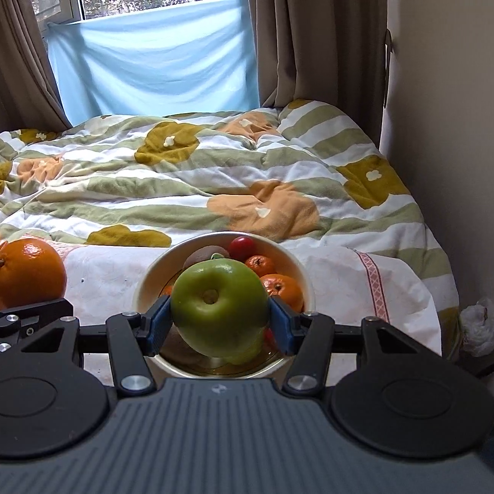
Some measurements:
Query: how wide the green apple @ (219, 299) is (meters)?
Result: For the green apple @ (219, 299), the width is 0.044 meters.
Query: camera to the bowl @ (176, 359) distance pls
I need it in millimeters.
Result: Seen from the camera, the bowl @ (176, 359) lies at a depth of 255 millimeters.
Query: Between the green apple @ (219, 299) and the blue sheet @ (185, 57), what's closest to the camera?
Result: Between the green apple @ (219, 299) and the blue sheet @ (185, 57), the lens is nearest to the green apple.
